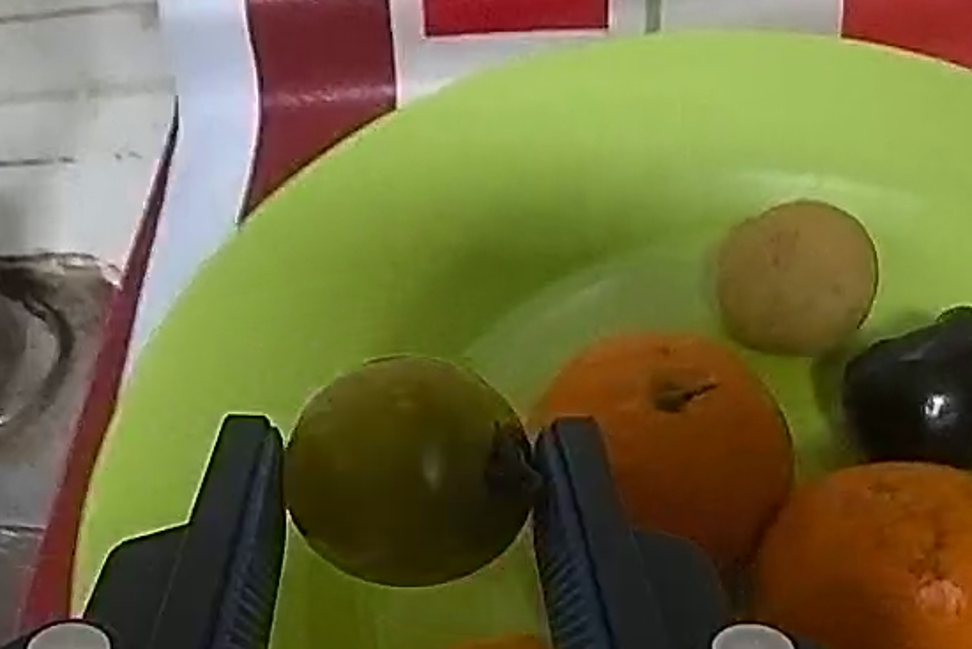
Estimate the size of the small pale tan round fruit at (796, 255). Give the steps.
True size ≈ 2.6 cm
Edge pixels: (796, 200), (796, 354)
Size in the image = 354 - 200 = 154 px
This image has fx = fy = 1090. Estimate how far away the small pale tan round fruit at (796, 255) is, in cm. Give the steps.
Depth = focal length * true size / size in the image = 1090 * 2.6 / 154 = 18.4 cm
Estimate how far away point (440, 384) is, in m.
0.11
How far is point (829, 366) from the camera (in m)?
0.18
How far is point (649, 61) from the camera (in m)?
0.22
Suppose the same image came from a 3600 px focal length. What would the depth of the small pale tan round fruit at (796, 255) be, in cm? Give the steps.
Depth = focal length * true size / size in the image = 3600 * 2.6 / 154 = 60.8 cm
